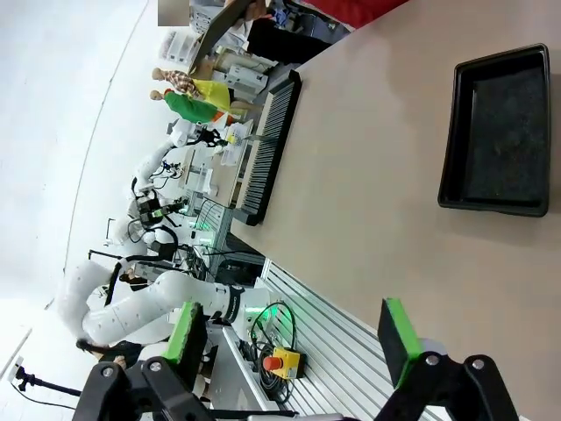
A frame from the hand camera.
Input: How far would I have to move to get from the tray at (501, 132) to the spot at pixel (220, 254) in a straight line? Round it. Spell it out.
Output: one hundred ninety-three centimetres
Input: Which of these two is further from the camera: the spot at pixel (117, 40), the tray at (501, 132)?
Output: the spot at pixel (117, 40)
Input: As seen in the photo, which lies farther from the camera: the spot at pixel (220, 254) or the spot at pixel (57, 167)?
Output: the spot at pixel (57, 167)
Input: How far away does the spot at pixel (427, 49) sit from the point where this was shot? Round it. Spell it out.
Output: forty-three centimetres
